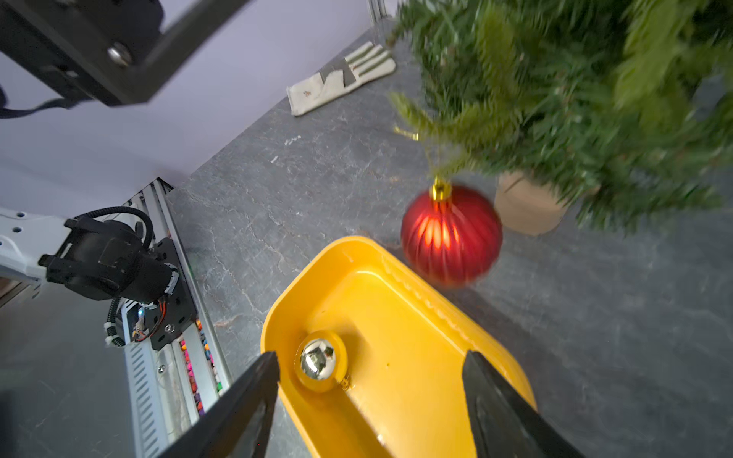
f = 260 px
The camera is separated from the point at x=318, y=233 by 40.9 centimeters.
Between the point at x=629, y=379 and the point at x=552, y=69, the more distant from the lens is the point at x=629, y=379.
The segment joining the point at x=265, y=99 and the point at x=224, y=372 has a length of 58.1 centimeters.
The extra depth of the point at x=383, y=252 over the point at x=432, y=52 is 14.3 centimeters.
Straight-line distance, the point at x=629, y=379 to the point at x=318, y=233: 37.9 centimeters.
